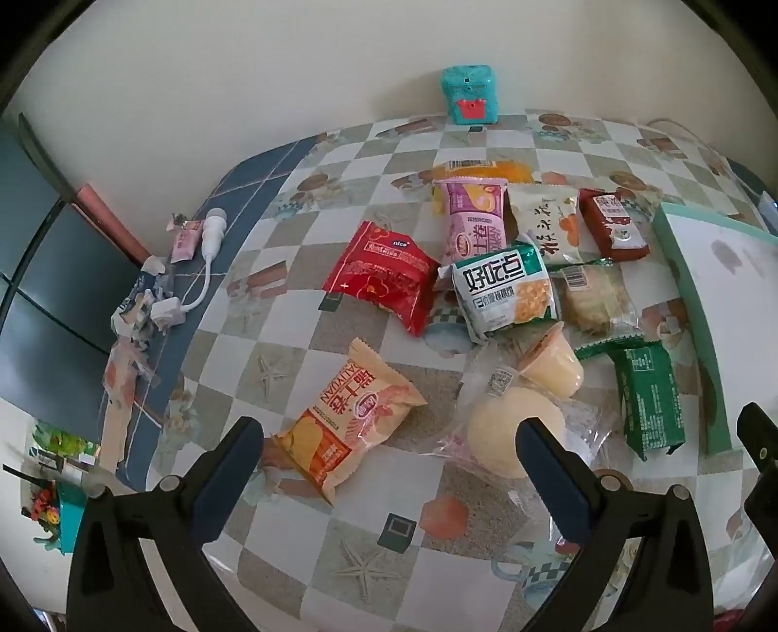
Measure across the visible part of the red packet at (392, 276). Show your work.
True span ≈ 7.7 cm
Opposite edges: (344, 251), (433, 297)
Span in the image = sqrt((433 - 344)^2 + (297 - 251)^2) = 100 px
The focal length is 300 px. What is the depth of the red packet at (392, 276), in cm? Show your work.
Distance from the camera = focal length * true span / span in the image = 300 * 7.7 / 100 = 23.1 cm
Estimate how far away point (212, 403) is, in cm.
25.8
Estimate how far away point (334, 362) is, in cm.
23.8
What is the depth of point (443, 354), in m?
0.213
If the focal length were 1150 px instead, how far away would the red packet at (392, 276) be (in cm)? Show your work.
Distance from the camera = focal length * true span / span in the image = 1150 * 7.7 / 100 = 88.5 cm
